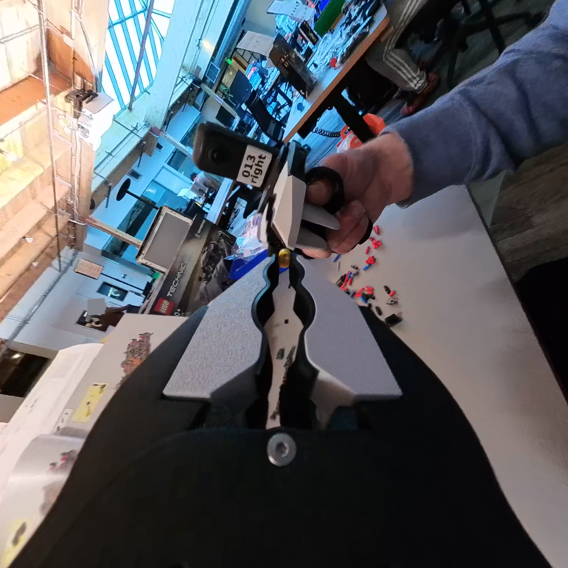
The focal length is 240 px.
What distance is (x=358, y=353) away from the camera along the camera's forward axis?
0.075 metres

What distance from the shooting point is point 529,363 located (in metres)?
0.221

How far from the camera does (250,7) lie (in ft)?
15.657

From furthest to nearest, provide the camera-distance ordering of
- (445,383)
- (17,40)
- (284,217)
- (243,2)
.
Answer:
1. (243,2)
2. (17,40)
3. (445,383)
4. (284,217)

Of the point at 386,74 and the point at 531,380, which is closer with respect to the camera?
the point at 531,380

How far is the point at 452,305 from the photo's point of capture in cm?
29.6

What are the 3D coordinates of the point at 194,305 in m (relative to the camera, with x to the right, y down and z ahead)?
(-0.252, 0.061, 0.670)

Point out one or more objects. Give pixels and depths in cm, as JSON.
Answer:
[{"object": "grey table", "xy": [445, 307], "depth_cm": 30.0}]

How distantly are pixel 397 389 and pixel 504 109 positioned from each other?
0.328 meters

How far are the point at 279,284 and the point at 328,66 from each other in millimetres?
1605

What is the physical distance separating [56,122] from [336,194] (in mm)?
5932

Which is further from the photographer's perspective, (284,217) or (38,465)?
(38,465)

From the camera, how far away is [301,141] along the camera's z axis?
3.731m

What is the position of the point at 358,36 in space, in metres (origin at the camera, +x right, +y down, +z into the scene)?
(0.368, -1.217, 1.170)

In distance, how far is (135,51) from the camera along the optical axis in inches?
194.19

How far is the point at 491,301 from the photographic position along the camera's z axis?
0.265 meters

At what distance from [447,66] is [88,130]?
457.4 centimetres

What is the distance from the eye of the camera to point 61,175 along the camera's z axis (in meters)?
4.994
